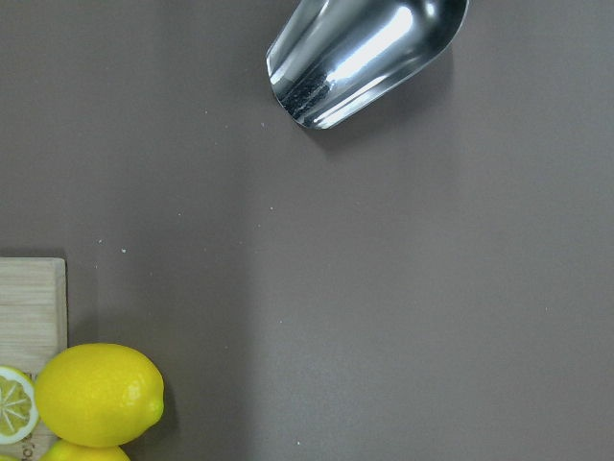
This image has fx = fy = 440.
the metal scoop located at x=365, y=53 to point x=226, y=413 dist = 28.8 cm
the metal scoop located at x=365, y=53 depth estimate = 30.9 cm
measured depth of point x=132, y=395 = 29.5 cm
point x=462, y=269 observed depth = 33.7 cm
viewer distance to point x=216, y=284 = 34.4 cm
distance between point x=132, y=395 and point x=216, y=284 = 9.5 cm
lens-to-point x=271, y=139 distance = 33.9 cm
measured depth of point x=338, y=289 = 34.1 cm
